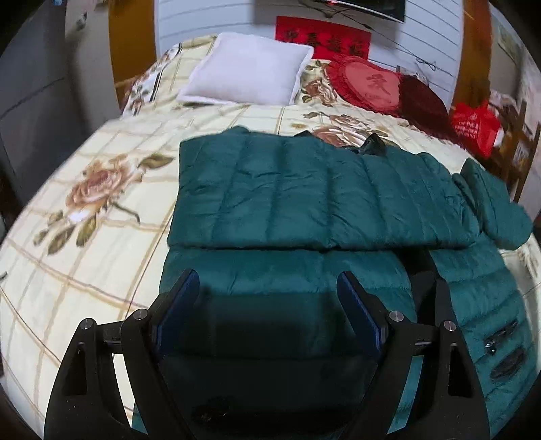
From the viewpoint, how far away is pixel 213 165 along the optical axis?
210 millimetres

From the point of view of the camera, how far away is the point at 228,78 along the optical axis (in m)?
0.559

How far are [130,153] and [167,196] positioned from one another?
0.702 ft

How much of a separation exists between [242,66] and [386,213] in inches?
26.26

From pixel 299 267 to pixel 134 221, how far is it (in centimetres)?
20.6

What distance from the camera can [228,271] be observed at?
0.151m

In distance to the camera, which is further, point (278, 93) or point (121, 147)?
point (278, 93)

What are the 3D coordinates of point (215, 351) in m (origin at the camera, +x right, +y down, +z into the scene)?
(-0.034, 0.083, 0.112)

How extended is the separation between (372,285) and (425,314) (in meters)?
0.057

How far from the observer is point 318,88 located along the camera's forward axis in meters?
0.769

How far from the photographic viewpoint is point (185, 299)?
9.3 centimetres

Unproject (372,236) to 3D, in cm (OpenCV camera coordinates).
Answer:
(8.8, 1.2, 16.0)

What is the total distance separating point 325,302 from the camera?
138mm

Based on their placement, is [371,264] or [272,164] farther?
[272,164]

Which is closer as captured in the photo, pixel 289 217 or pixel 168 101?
pixel 289 217

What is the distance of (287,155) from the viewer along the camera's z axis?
0.221 metres

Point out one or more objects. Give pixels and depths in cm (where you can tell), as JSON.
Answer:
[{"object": "sleeve", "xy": [494, 203]}, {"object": "flowered bed", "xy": [101, 176], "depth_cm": 30.1}]

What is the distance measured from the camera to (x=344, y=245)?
0.162 m
